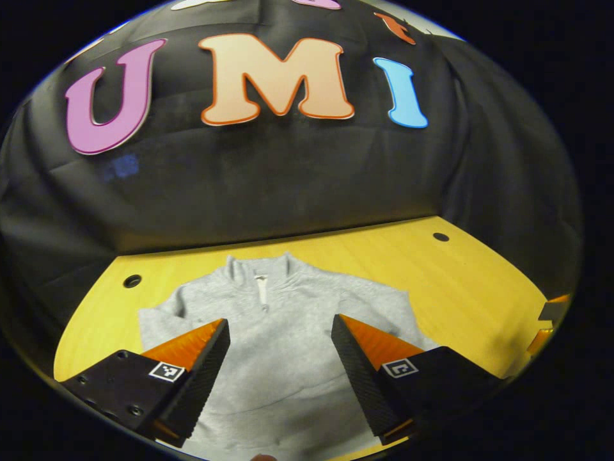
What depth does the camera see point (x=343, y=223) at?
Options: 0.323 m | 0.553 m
0.553 m

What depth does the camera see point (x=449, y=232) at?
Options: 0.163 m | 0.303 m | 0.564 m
0.564 m

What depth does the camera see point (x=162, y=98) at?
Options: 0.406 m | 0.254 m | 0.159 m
0.254 m

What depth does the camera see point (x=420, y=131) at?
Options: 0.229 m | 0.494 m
0.494 m

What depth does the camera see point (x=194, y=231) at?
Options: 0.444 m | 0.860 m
0.444 m

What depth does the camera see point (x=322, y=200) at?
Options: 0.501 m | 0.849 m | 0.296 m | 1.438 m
0.501 m

